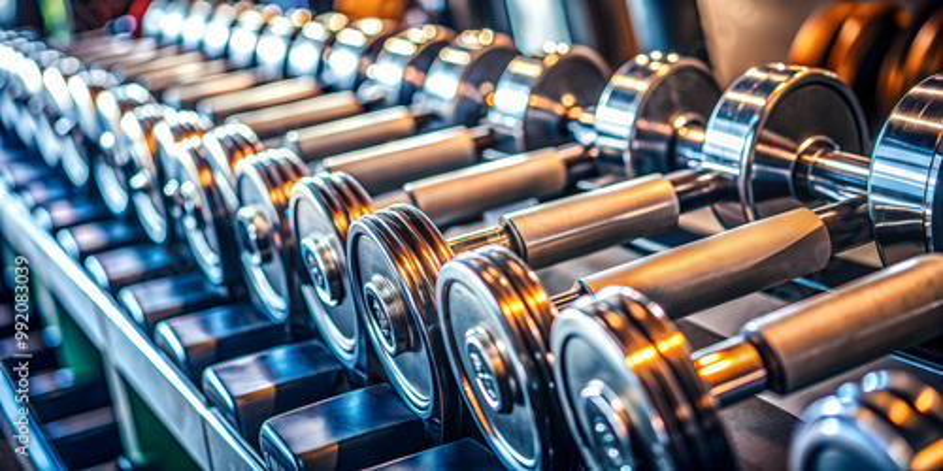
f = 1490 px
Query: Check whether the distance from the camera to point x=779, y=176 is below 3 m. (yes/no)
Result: yes
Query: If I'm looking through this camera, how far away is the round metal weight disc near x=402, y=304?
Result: around 1.13 m
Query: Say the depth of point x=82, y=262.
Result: around 1.62 m
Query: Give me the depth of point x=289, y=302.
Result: around 1.37 m
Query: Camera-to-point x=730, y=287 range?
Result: around 1.09 m
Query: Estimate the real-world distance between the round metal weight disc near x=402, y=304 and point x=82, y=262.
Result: around 0.62 m
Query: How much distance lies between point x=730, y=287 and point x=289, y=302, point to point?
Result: around 0.45 m
